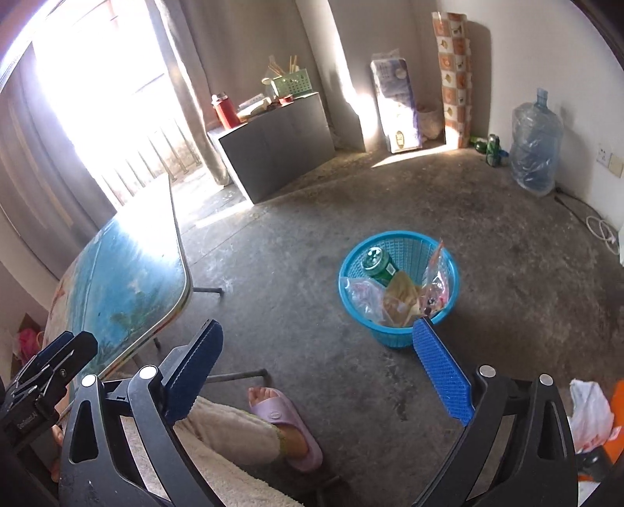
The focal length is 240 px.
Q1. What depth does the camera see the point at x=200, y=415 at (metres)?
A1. It's roughly 0.289m from the lens.

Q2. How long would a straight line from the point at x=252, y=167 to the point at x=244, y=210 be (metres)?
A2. Somewhere around 0.233m.

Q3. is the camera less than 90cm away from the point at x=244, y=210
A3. nope

